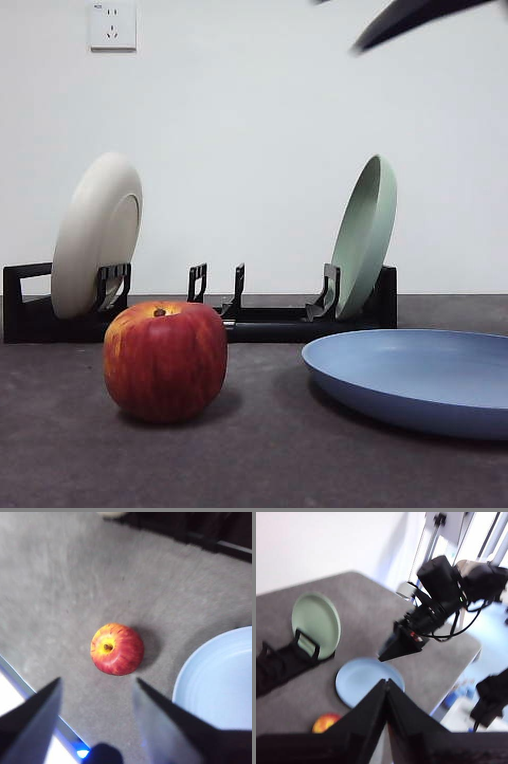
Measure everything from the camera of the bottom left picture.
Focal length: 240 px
Relative to my fingers, the apple located at (117,648) is on my right.
Lining my fingers up with the blue plate located at (226,680) takes a sideways move of 0.16 metres to the right.
Along the tool axis, the apple located at (117,648) sits beyond the tool tip by 0.17 metres.
